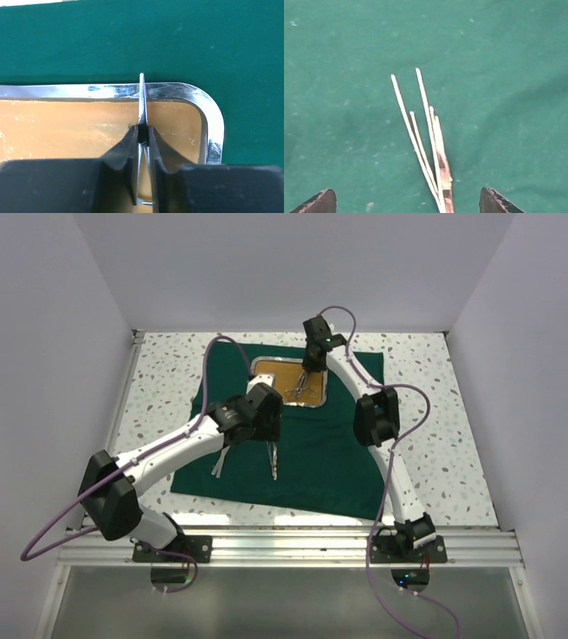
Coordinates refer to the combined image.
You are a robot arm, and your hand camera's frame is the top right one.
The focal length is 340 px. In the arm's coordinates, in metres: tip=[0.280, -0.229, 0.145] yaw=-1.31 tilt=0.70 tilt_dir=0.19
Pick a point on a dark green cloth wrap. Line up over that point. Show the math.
Dark green cloth wrap: at (560, 57)
Spot straight below the gripper: (405, 144)
Error right in the picture ≈ 0.128 m
Error up in the picture ≈ 0.072 m
Picture right, in the arm's axes = (cos(yaw), sin(yaw)) = (cos(-1.31), sin(-1.31)) = (0.258, -0.966)
Picture up, in the arm's axes = (-sin(yaw), cos(yaw)) = (0.966, 0.258)
Move = error right × picture right + error up × picture up = 0.128 × (0.258, -0.966) + 0.072 × (0.966, 0.258) = (0.103, -0.105) m
New position = tip + move = (0.280, -0.229) + (0.103, -0.105) = (0.383, -0.334) m
Distance to move = √(0.103² + (-0.105)²) = 0.147 m
Lined up to begin with (within 0.02 m)? 0.147 ≥ 0.02, so no
